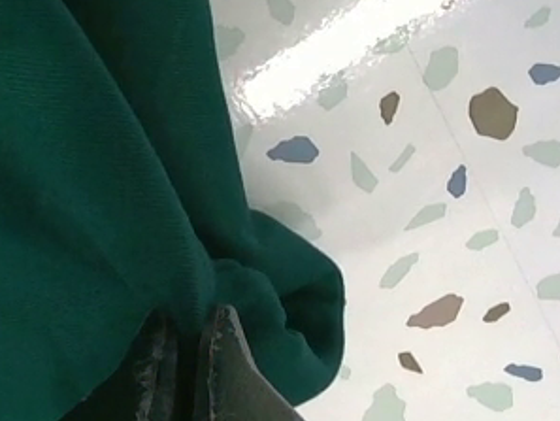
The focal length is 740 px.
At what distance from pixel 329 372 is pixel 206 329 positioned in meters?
0.09

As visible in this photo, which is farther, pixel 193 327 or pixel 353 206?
pixel 353 206

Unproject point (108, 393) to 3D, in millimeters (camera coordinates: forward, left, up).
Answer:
(97, 23, -24)

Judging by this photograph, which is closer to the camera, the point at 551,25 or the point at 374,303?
the point at 551,25

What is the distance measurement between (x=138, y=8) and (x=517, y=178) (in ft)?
0.47

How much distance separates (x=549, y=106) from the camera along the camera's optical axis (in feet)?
0.79

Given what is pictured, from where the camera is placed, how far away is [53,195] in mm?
163

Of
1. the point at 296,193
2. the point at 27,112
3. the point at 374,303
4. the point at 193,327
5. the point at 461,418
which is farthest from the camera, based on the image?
the point at 461,418

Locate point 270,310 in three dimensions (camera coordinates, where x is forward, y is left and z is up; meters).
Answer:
(0.183, 0.003, -0.025)

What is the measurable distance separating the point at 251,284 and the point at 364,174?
0.07 m

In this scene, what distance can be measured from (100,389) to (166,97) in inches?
3.53

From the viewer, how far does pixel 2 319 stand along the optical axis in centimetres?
19.3

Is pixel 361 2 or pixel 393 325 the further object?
pixel 393 325

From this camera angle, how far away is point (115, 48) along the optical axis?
168mm

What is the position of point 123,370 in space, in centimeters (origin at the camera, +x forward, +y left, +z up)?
(10.7, 2.3, -2.3)

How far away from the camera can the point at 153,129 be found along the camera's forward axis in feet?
0.57

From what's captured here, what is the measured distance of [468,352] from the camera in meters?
0.28

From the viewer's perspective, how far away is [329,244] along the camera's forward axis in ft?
0.82

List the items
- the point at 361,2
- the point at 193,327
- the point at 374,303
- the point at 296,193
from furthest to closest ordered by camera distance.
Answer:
the point at 374,303 → the point at 296,193 → the point at 361,2 → the point at 193,327

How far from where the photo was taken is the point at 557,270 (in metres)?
0.27

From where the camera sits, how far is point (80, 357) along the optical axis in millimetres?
196

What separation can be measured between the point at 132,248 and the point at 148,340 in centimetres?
3.6
